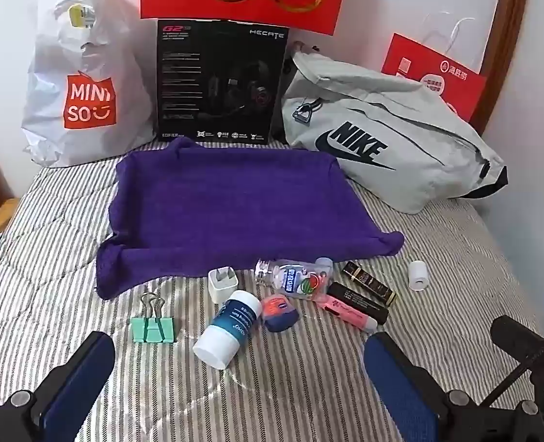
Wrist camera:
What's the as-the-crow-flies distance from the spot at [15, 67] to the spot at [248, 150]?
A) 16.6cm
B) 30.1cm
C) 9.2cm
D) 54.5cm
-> D
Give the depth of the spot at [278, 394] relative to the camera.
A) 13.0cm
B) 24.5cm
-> B
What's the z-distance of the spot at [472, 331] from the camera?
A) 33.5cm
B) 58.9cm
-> A
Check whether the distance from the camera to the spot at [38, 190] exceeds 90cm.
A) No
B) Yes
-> A
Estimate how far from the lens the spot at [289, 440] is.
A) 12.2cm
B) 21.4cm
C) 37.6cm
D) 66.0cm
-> B
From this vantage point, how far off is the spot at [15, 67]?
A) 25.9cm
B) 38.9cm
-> B
